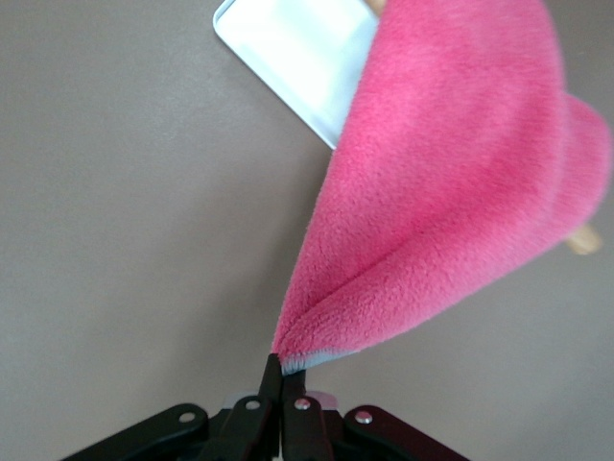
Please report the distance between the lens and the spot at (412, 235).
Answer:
~173 mm.
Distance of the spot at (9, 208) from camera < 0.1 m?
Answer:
No.
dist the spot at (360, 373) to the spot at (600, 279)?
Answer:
~249 mm.
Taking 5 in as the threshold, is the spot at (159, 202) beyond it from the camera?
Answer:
Yes.
